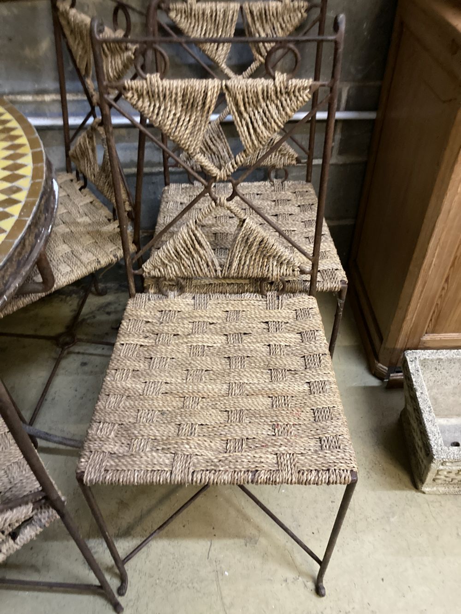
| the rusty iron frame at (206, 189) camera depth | 1.20 metres |
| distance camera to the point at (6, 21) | 1.53 metres |
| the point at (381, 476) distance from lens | 1.53 metres |
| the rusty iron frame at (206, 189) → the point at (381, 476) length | 0.78 metres |
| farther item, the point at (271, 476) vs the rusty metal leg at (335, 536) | the rusty metal leg at (335, 536) |
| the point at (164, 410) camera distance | 1.16 metres |
